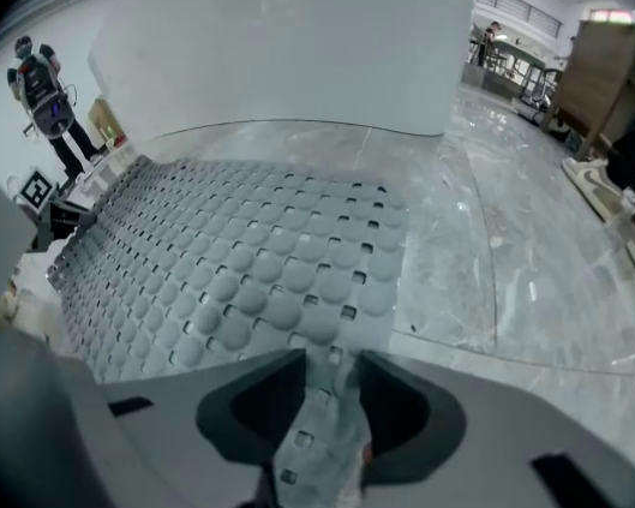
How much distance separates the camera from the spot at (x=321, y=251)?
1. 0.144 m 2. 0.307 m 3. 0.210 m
1
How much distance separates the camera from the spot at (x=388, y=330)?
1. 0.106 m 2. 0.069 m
1
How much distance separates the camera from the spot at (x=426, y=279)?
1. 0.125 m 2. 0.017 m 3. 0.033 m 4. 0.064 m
1
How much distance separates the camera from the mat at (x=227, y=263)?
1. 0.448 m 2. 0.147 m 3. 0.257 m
2
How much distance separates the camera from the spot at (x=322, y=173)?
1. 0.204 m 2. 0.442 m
1
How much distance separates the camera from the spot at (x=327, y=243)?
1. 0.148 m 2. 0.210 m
1
